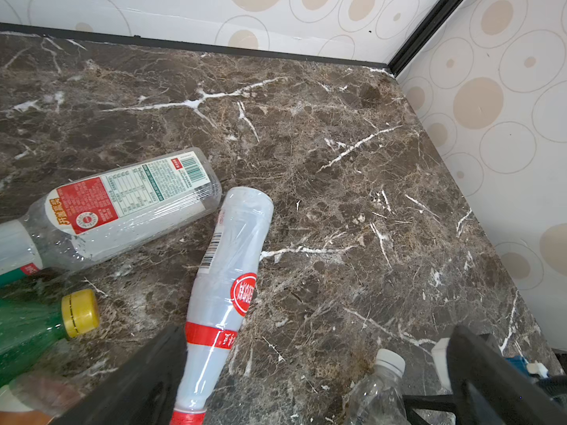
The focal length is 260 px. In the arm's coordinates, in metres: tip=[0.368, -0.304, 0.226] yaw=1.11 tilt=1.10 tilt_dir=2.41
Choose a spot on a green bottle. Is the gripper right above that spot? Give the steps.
Green bottle: pixel (12, 337)
Where the gripper would land: (220, 356)
Gap right in the picture: about -0.135 m
Gap up in the picture: about 0.008 m
Picture right, in the arm's axes = (cos(yaw), sin(yaw)) = (cos(1.11), sin(1.11)) = (0.445, 0.896)
Picture up, in the arm's axes = (-sin(yaw), cos(yaw)) = (-0.896, 0.445)
Move = gap right * picture right + gap up * picture up = -0.135 * (0.445, 0.896) + 0.008 * (-0.896, 0.445) = (-0.067, -0.117) m
New position = tip + move = (0.368, -0.304) + (-0.067, -0.117) = (0.301, -0.421) m
Length of the move = sqrt((-0.067)^2 + (-0.117)^2) = 0.135 m
Lined up (within 0.02 m)? 0.135 >= 0.02, so no
